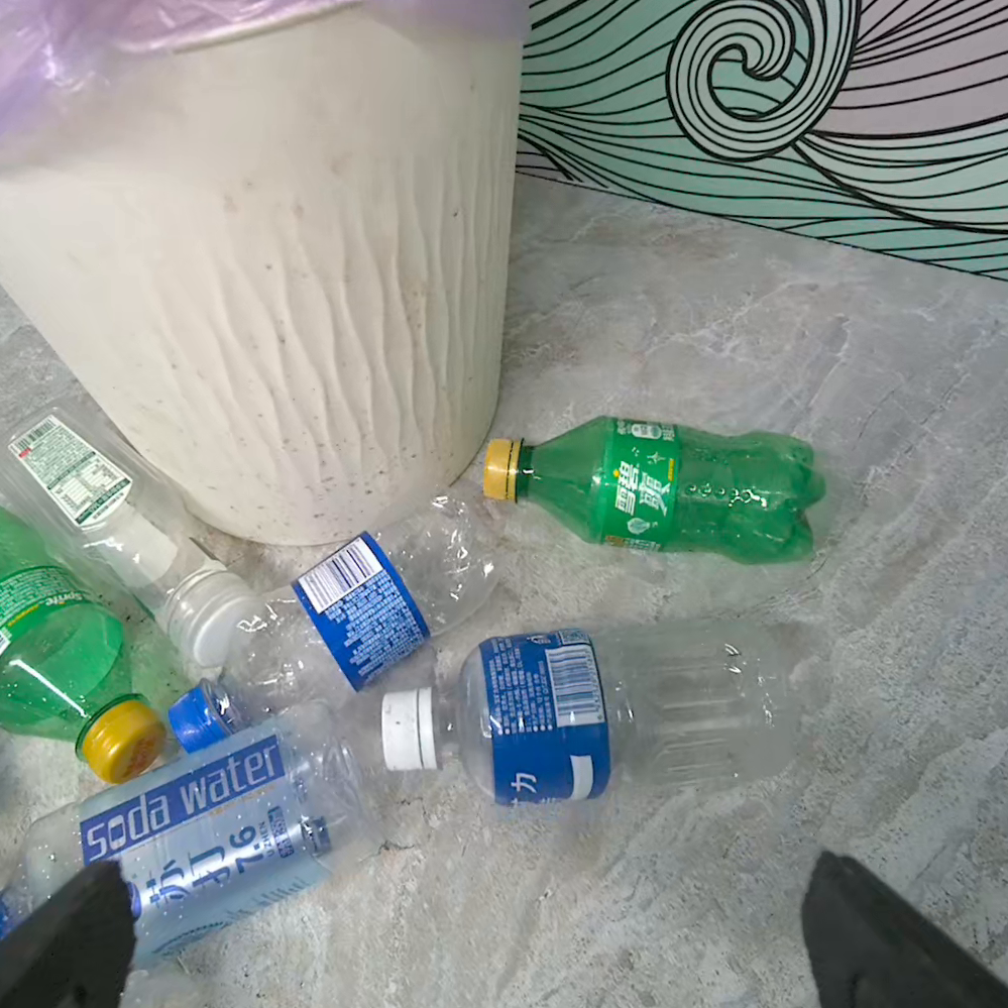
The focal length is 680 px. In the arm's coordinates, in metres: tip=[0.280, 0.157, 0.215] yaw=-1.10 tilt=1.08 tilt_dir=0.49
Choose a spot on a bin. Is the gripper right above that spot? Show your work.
Bin: pixel (265, 309)
Spot straight below the gripper: (480, 978)
Error right in the image ≈ -0.069 m
Error up in the image ≈ 0.179 m
Image right, in the arm's axes = (cos(yaw), sin(yaw)) = (cos(-1.10), sin(-1.10)) = (0.454, -0.891)
Image up, in the arm's axes = (-sin(yaw), cos(yaw)) = (0.891, 0.454)
Move = error right · image right + error up · image up = -0.069 · (0.454, -0.891) + 0.179 · (0.891, 0.454) = (0.128, 0.143) m
Target = tip + move = (0.280, 0.157) + (0.128, 0.143) = (0.408, 0.300) m
Distance to move = √(0.128² + 0.143²) = 0.192 m
Lined up (within 0.02 m)? 0.192 ≥ 0.02, so no
